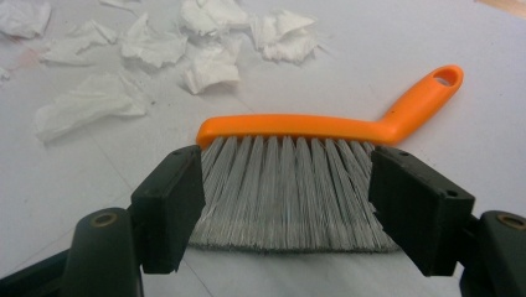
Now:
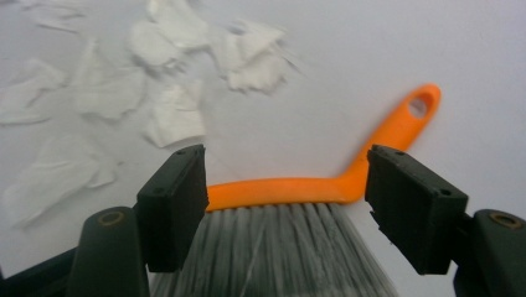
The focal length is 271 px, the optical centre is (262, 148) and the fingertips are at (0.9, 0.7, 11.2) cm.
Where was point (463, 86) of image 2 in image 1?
[483, 75]
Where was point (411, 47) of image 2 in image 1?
[430, 45]
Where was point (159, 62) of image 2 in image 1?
[203, 29]
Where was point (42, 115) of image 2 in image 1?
[89, 60]
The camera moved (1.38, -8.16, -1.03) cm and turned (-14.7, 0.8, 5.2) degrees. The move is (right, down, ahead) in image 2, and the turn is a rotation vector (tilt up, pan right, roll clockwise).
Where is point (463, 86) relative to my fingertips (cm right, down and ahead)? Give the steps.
In image 1: (483, 75)
Lens distortion: small
With the camera's turn undone = (483, 75) rotated by (14.7, -0.8, -5.2) degrees = (492, -29)
Shift in y = -29 - 86 = -115 px
Pixels from centre = -29 - 148 = -177 px
Depth = (focal length * move down - pixels from centre * move ahead) / shift = (271 * (-8.16) - (-177) * (-1.03)) / (-115) = (-2211.36 - 182.31) / (-115) = -2393.67 / (-115) = 20.8 cm
Right of the camera ≈ 15.6 cm
Down from the camera ≈ -4.8 cm
Offset = (right, down, depth) - fingertips = (15.6, -4.8, 20.8) - (0.9, 0.7, 11.2) = (14.7, -5.5, 9.6) cm
Between the fingers? no
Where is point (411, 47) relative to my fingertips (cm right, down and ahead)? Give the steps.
In image 1: (430, 45)
Lens distortion: small
With the camera's turn undone = (430, 45) rotated by (14.7, -0.8, -5.2) degrees = (436, -62)
Shift in y = -62 - 47 = -109 px
Pixels from centre = -62 - 148 = -210 px
Depth = (focal length * move down - pixels from centre * move ahead) / shift = (271 * (-8.16) - (-210) * (-1.03)) / (-109) = (-2211.36 - 216.3) / (-109) = -2427.66 / (-109) = 22.3 cm
Right of the camera ≈ 12.4 cm
Down from the camera ≈ -8.4 cm
Offset = (right, down, depth) - fingertips = (12.4, -8.4, 22.3) - (0.9, 0.7, 11.2) = (11.5, -9.1, 11.1) cm
Between the fingers? no
